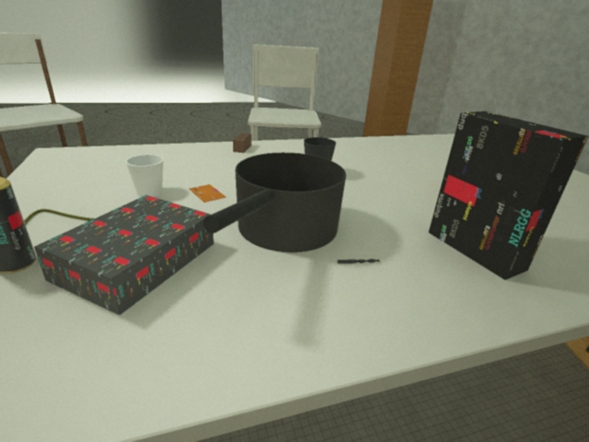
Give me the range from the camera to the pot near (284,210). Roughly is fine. about 576 mm
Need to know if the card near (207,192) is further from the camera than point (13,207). yes
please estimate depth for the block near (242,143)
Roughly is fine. about 1057 mm
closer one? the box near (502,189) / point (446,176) the box near (502,189)
